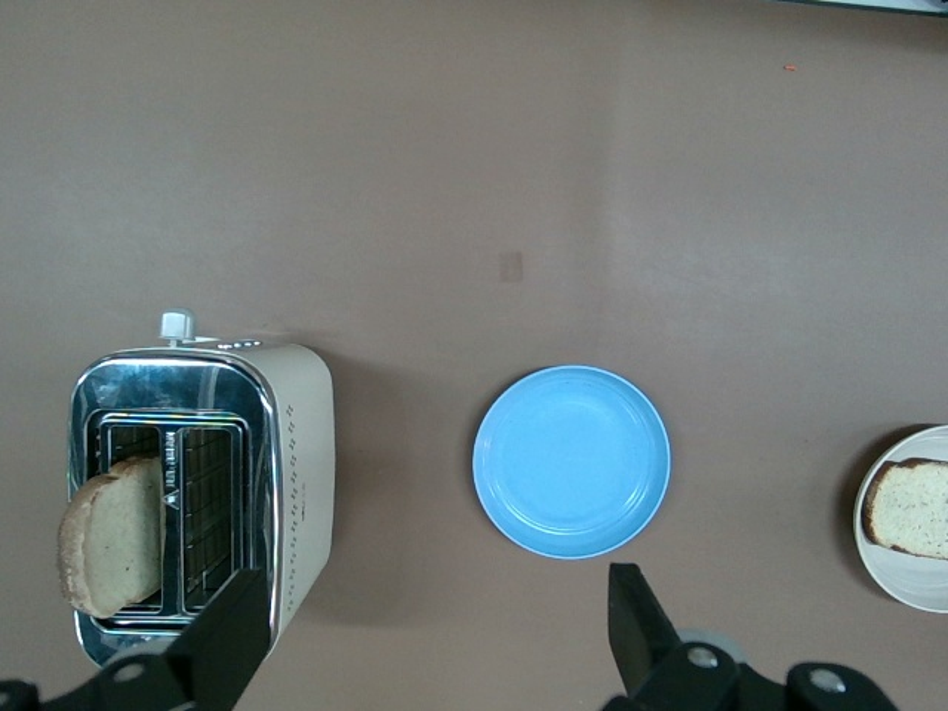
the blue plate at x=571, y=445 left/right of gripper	right
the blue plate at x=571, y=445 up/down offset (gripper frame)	6.1 cm down
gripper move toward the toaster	16.6 cm left / 0.4 cm up / 24.5 cm forward
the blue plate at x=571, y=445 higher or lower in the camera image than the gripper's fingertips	higher
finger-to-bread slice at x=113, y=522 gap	33.8 cm
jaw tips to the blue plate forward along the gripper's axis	42.3 cm
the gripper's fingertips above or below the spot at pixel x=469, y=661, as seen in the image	above
